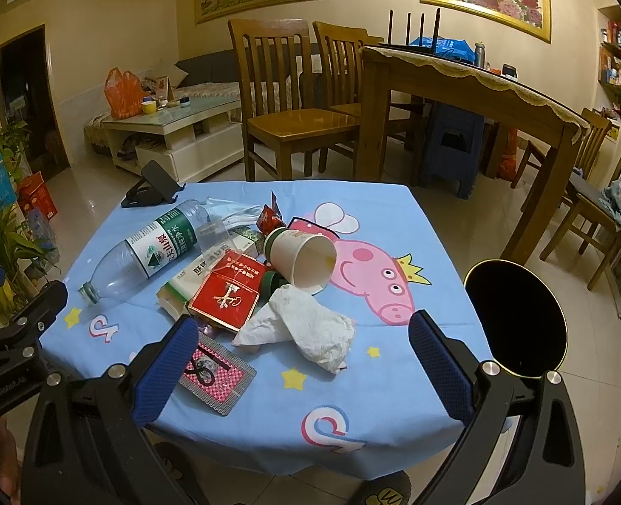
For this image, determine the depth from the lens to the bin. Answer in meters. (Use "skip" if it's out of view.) around 0.417 m
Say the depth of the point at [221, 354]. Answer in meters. around 0.242 m
